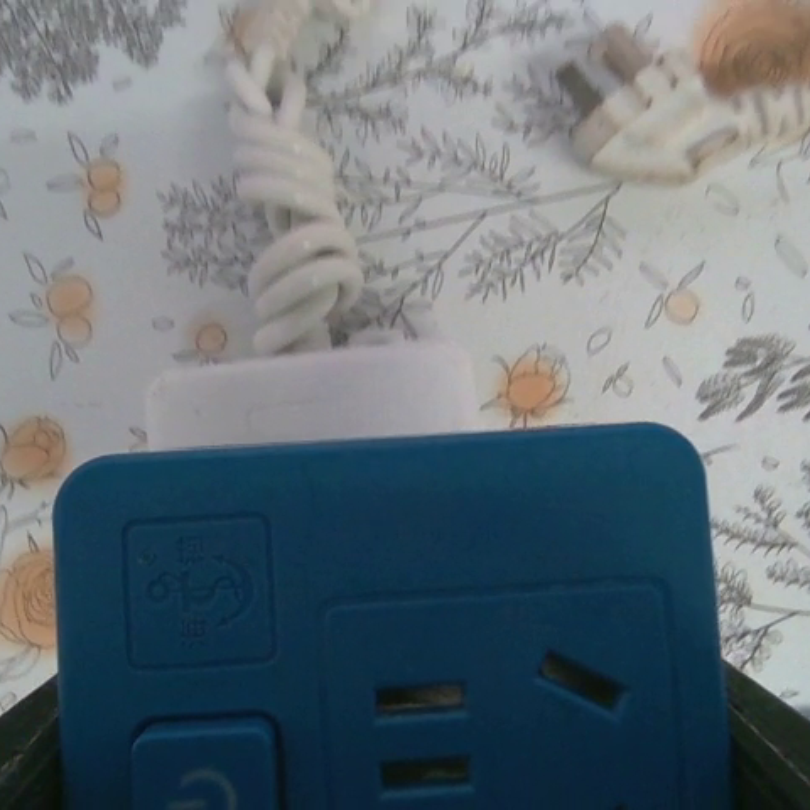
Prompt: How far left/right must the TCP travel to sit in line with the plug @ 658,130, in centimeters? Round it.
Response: Right 6 cm.

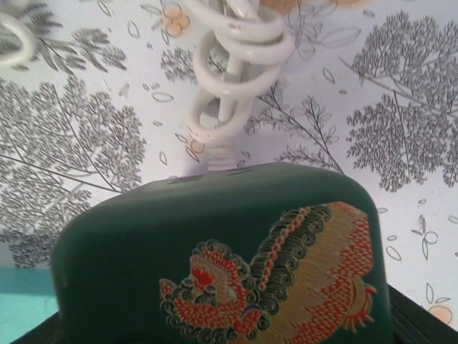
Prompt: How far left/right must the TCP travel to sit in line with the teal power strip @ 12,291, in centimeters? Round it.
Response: Left 11 cm.

